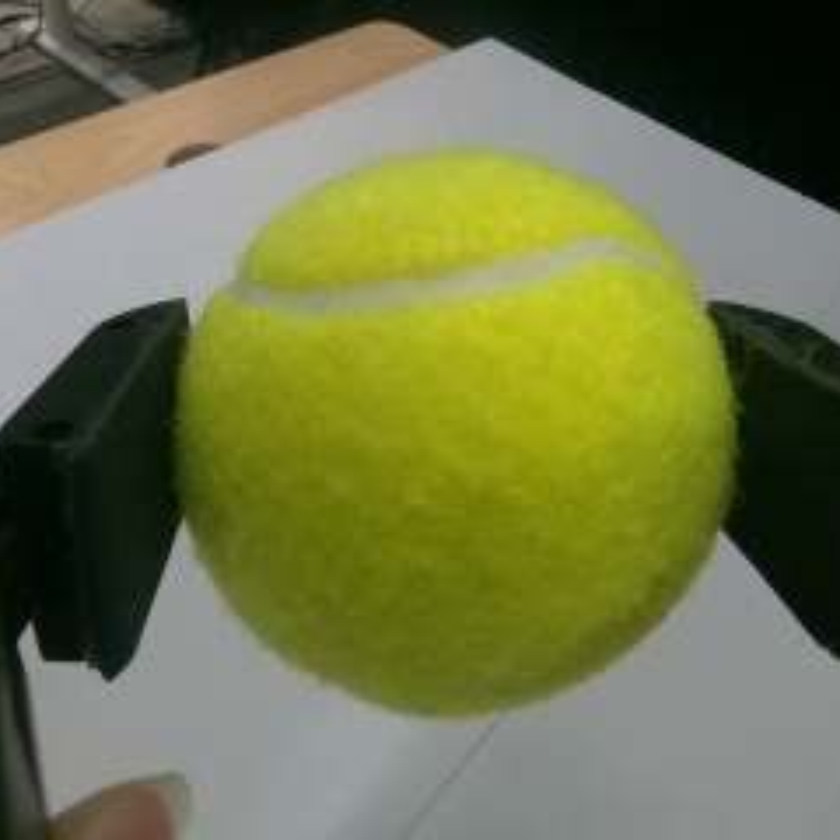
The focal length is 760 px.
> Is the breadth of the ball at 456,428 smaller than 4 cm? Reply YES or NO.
NO
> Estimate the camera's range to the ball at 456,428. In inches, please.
The camera is 2.9 in from the ball at 456,428.
